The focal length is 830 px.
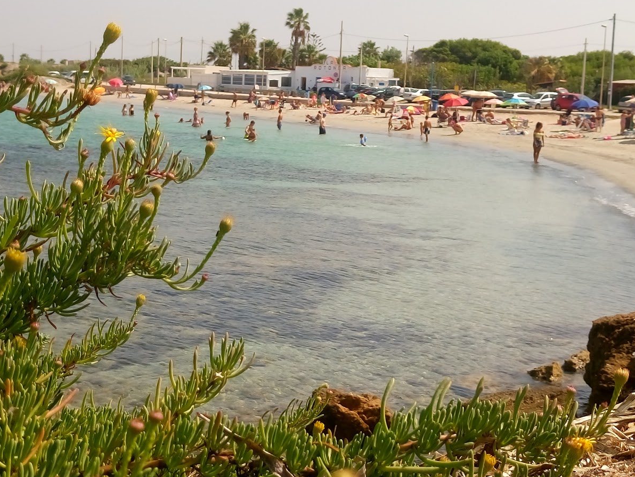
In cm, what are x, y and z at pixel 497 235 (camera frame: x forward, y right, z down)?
(1715, 367, -6)

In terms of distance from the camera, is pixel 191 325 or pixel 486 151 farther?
pixel 486 151

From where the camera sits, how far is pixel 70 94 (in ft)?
6.55

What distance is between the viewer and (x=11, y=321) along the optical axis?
189 cm

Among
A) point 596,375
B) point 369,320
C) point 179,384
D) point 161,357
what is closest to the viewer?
point 179,384

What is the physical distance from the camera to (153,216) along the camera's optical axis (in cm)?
201

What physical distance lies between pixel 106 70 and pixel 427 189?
77.4 ft

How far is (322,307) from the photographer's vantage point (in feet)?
36.1

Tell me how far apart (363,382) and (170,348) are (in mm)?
2145

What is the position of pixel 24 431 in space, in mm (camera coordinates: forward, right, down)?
(1400, -490, 323)

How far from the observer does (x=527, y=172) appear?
3018 centimetres

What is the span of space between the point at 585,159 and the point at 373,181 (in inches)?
388

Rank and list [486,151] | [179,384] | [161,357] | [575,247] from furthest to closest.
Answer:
1. [486,151]
2. [575,247]
3. [161,357]
4. [179,384]

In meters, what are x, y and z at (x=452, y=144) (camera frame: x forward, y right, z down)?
(41.30, 6.65, -4.63)

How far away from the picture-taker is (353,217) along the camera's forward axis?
1974cm

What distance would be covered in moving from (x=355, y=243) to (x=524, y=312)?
220 inches

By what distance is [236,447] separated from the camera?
5.77 ft

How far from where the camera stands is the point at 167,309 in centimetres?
1039

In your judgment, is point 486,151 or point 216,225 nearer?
point 216,225

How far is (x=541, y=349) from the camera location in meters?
9.27

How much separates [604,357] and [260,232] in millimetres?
11370

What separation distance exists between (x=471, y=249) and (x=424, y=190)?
9.71 m

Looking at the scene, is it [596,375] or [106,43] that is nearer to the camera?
[106,43]
